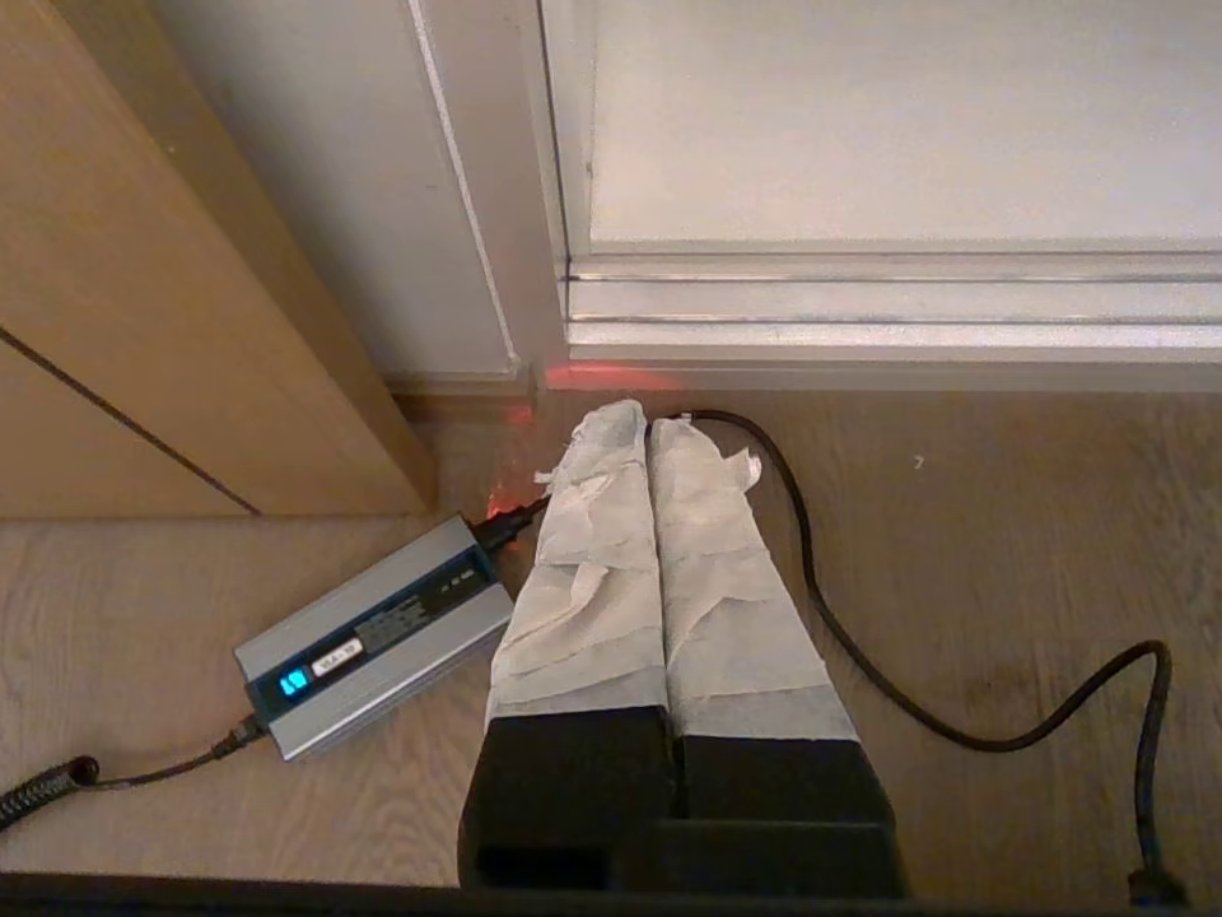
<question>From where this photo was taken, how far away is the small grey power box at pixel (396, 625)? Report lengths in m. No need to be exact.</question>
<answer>roughly 0.67 m</answer>
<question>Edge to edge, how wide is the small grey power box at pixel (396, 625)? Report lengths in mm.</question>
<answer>roughly 105 mm</answer>
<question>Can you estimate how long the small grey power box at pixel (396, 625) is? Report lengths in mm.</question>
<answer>roughly 221 mm</answer>
